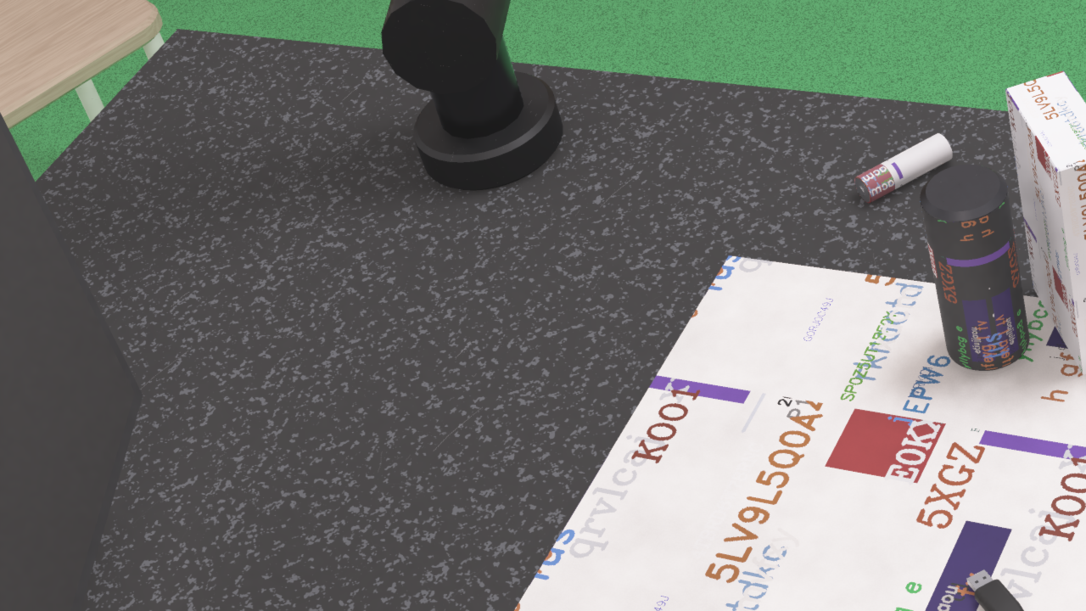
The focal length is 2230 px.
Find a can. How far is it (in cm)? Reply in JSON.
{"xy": [976, 266], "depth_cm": 136.6}
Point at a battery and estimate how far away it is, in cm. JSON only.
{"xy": [904, 168], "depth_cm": 157.5}
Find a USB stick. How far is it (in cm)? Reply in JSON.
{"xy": [993, 593], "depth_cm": 127.8}
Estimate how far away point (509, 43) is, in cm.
351.0
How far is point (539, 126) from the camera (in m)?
1.696
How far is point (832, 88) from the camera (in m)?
3.211
